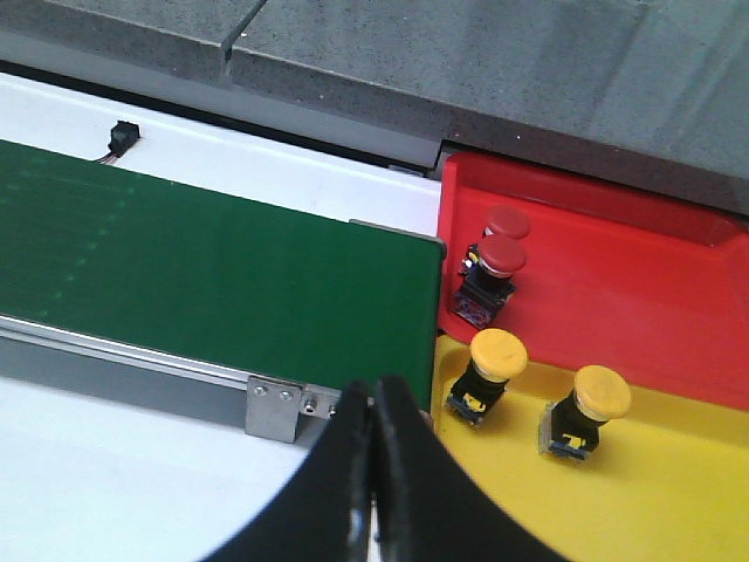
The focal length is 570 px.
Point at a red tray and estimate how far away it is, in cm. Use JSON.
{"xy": [633, 283], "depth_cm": 55.4}
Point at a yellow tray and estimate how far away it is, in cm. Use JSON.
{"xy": [661, 491], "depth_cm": 40.8}
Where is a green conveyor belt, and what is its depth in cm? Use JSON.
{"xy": [115, 254], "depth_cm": 38.1}
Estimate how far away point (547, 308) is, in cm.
51.3
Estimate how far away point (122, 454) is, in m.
0.36
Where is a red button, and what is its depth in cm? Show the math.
Position in the image: (506, 219)
Edge pixels: (486, 215), (529, 227)
Apparent span = sqrt((529 - 486)^2 + (227 - 215)^2) = 45 px
True span: about 3.5 cm
Distance = focal length * true span / apparent span = 570 * 3.5 / 45 = 44.3 cm
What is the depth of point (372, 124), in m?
0.58
